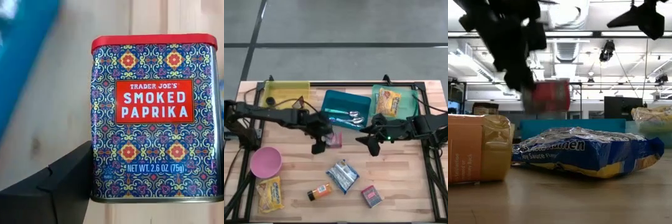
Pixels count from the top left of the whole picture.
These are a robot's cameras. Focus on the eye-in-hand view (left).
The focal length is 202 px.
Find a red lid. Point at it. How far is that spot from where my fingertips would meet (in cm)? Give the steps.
Where the fingertips would meet: at (157, 149), depth: about 11.0 cm
Red lid: at (154, 41), depth: about 9.4 cm
Forward = object depth - fingertip depth = 9.4 - 11.0 = -1.6 cm
Right of the fingertips: about -0.3 cm
Down from the fingertips: about -5.3 cm
Distance = sqrt(forward^2 + right^2 + down^2) = sqrt((-1.6)^2 + (-0.3)^2 + (-5.3)^2) = 5.5 cm
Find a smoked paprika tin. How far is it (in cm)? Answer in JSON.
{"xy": [154, 112], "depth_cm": 9.1}
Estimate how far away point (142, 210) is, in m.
0.19
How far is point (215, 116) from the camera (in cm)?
9.0
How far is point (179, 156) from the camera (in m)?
0.09
